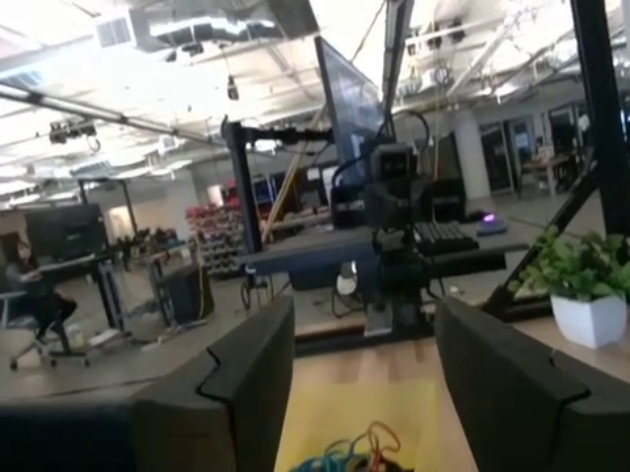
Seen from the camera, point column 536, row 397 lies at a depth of 6 centimetres.
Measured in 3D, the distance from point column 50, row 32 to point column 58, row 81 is 67 centimetres.
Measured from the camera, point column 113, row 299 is 364 centimetres away.
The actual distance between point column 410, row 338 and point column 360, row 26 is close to 385 centimetres.
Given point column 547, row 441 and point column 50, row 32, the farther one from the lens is point column 50, row 32.
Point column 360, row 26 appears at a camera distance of 390 centimetres.
